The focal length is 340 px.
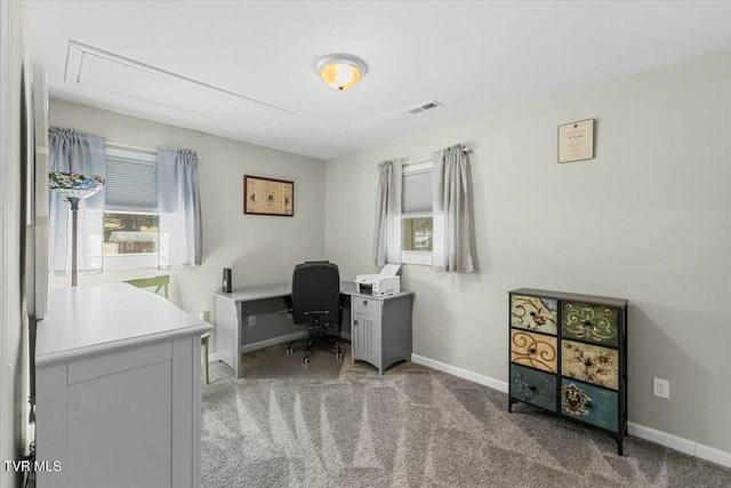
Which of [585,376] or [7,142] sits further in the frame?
[585,376]

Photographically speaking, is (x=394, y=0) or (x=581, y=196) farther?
(x=581, y=196)

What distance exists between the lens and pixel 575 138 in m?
2.50

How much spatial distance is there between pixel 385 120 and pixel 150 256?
2.54m

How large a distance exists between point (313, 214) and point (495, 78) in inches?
110

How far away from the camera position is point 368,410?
2568 mm

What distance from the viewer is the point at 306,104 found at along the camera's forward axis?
278 cm

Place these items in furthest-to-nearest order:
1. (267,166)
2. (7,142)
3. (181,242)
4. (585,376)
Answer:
(267,166) → (181,242) → (585,376) → (7,142)

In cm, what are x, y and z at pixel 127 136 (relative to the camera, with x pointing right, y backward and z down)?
(-210, -302, -95)

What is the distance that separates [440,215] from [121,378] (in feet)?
8.81

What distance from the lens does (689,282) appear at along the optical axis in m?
2.08

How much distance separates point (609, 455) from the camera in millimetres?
2055

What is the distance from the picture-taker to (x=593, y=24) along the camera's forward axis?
69.1 inches

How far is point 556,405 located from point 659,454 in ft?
1.87

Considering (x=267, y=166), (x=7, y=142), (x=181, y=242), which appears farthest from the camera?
(x=267, y=166)

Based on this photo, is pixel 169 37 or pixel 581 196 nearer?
pixel 169 37

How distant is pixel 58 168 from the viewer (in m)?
2.63

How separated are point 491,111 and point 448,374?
241 cm

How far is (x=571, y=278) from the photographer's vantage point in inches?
99.7

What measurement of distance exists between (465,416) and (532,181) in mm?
1873

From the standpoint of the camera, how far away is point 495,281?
9.68 ft

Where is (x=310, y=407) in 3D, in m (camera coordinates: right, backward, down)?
(-0.42, -2.61, 1.24)

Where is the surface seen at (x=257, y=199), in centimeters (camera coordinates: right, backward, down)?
(-124, -393, -51)
